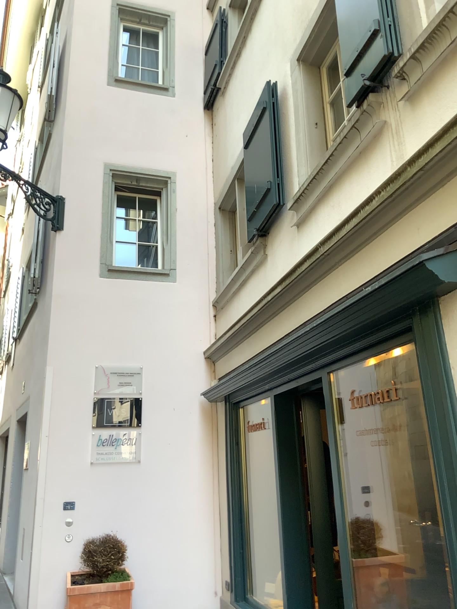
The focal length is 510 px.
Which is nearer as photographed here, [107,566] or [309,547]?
[309,547]

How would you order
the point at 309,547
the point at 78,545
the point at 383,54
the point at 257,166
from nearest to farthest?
the point at 383,54 < the point at 309,547 < the point at 257,166 < the point at 78,545

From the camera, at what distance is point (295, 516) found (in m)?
3.99

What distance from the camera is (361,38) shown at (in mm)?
2676

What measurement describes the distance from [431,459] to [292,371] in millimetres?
1474

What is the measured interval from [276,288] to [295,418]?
1178 mm

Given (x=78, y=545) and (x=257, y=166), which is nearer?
(x=257, y=166)

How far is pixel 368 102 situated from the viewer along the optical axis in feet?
9.02

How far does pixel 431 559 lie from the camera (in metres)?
2.20

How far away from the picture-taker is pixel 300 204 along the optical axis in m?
3.62

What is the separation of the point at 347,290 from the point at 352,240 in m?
0.30

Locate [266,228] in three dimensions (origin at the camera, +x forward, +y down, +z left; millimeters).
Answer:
(4156, -610, -304)

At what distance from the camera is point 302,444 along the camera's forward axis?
162 inches

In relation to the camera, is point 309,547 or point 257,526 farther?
point 257,526

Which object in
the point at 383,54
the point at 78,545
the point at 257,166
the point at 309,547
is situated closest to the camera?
the point at 383,54

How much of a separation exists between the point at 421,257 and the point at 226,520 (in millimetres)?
3782

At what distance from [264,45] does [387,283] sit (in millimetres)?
3535

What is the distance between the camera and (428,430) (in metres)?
2.16

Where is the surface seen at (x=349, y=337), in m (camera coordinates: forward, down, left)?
(2.80, 0.19, -0.66)

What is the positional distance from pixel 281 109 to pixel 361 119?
1.40 metres

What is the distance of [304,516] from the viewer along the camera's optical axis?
3973mm

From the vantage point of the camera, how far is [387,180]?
7.77 feet

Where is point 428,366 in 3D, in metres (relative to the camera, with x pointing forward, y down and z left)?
(2.17, 0.27, -0.85)
